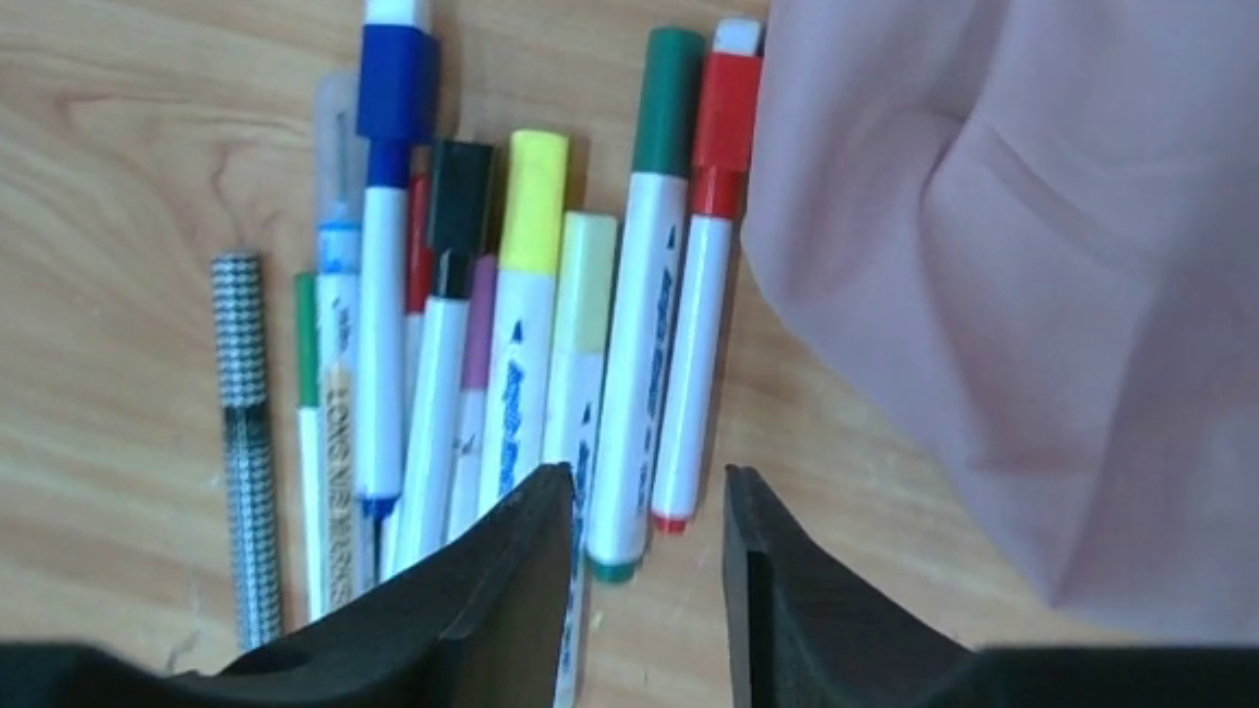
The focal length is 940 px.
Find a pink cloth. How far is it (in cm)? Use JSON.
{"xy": [1183, 218], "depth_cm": 17.3}
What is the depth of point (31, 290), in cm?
22.7
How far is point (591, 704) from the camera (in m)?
0.23
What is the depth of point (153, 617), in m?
0.24
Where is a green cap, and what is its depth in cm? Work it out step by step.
Pixel: (676, 44)
Edge pixels: (660, 173), (678, 29)
Apparent size = sqrt((678 - 660)**2 + (173 - 29)**2) = 145 px
Actual size ~ 3.0 cm
Distance = focal length * actual size / apparent size = 940 * 3.0 / 145 = 19.4 cm
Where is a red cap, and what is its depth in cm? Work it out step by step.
Pixel: (735, 70)
Edge pixels: (713, 217), (734, 55)
Apparent size = sqrt((734 - 713)**2 + (217 - 55)**2) = 163 px
Actual size ~ 3.3 cm
Distance = focal length * actual size / apparent size = 940 * 3.3 / 163 = 19.0 cm
